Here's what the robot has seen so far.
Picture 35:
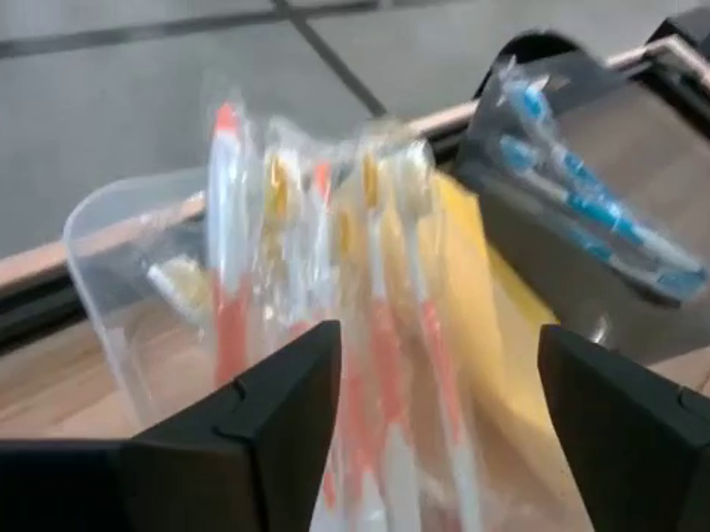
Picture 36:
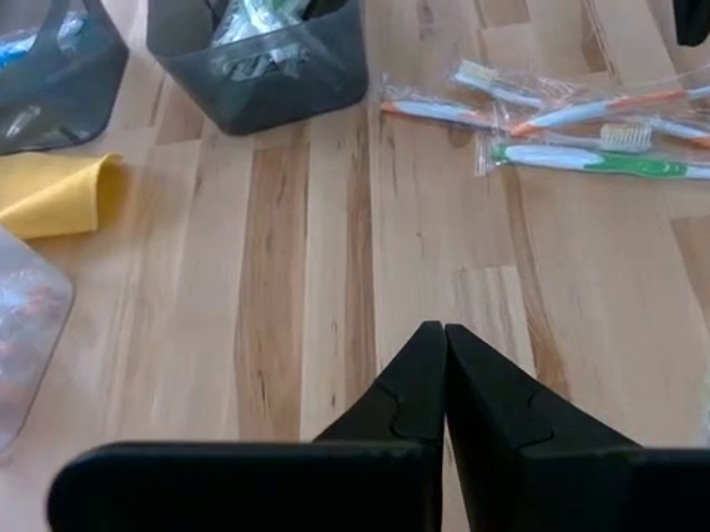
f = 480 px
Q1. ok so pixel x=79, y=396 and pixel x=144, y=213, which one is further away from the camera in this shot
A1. pixel x=144, y=213

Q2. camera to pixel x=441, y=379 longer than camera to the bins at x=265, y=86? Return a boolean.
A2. false

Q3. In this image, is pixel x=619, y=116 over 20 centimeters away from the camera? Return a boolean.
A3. true

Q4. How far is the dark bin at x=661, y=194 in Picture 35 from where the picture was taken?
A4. 41.1 centimeters

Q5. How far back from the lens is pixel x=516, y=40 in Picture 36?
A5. 36.3 centimeters

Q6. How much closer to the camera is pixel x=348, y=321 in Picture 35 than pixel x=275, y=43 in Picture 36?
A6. 11.6 centimeters

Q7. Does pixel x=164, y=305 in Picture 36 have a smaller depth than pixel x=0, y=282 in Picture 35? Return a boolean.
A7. false

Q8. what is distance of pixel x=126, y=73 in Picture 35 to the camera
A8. 155.0 centimeters

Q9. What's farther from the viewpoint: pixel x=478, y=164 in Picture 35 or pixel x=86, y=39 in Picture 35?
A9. pixel x=86, y=39 in Picture 35

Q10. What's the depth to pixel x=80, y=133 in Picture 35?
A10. 138.4 centimeters

